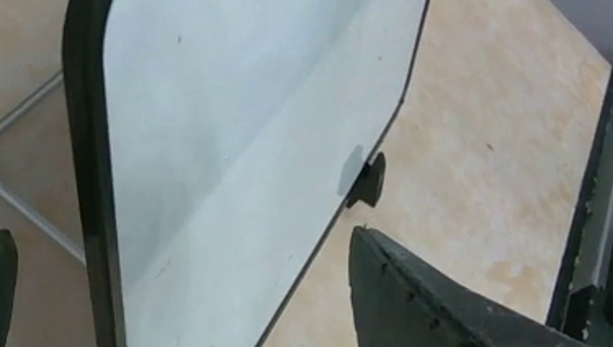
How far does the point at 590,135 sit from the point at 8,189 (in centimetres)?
53.3

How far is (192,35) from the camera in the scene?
13.8cm

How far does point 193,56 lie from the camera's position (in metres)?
0.14

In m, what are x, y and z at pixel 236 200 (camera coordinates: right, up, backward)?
(-0.021, -0.008, -0.206)

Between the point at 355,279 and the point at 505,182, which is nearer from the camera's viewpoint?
the point at 355,279

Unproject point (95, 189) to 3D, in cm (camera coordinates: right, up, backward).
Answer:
(-3.9, -0.3, -12.6)

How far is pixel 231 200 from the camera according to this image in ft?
0.66

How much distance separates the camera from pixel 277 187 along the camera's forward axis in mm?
245

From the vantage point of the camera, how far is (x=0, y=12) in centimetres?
32.0

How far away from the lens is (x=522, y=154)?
0.57 metres

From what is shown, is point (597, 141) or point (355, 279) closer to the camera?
point (355, 279)

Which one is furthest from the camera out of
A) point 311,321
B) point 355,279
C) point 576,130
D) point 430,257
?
point 576,130

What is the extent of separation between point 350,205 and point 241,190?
20.7cm

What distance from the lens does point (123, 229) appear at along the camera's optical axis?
0.14 meters

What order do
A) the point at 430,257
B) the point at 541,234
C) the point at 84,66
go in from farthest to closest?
the point at 541,234, the point at 430,257, the point at 84,66

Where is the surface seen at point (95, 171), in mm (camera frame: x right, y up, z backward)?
(-38, 0, -123)

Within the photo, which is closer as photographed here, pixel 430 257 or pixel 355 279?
pixel 355 279

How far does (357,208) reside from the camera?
419mm

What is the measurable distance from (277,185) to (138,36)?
13.0 centimetres

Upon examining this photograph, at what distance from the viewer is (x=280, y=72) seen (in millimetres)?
203

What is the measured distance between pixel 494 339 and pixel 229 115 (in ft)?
0.31

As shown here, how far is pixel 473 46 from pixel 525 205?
14.6cm
